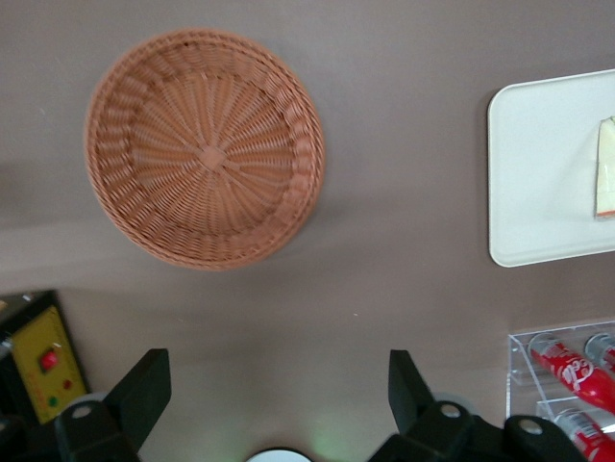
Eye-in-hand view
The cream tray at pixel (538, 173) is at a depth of 54.2 centimeters.
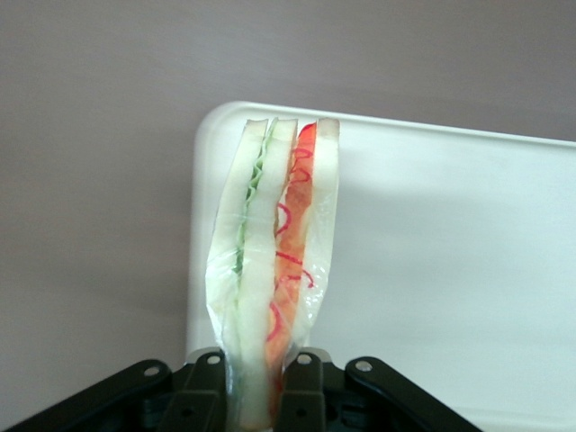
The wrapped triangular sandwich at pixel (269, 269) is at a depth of 12.6 centimeters.
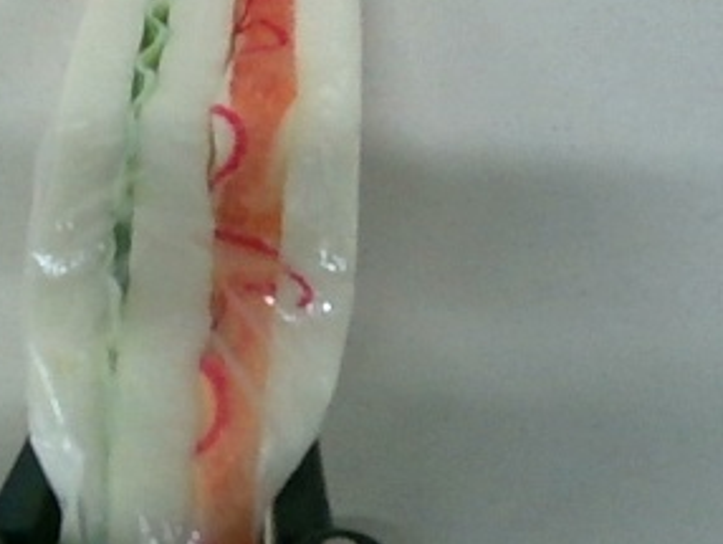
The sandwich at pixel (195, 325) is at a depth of 13.4 centimeters.
